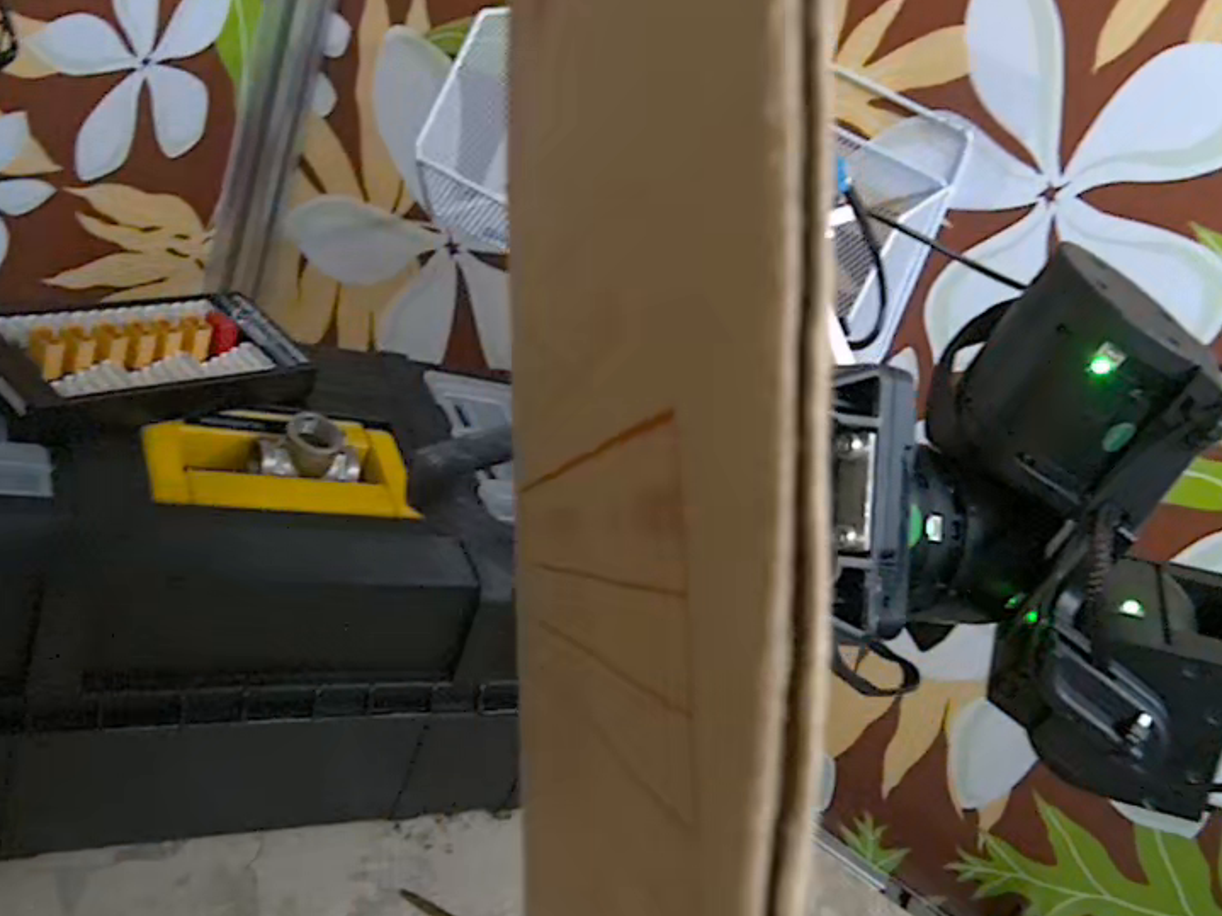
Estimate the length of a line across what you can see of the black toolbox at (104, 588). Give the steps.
Real span ≈ 18.8 cm
Edge pixels: (79, 847), (121, 428)
Apparent span = sqrt((121 - 79)^2 + (847 - 428)^2) = 421 px
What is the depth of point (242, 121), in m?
0.816
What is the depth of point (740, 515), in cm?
6.7
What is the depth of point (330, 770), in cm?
58.5
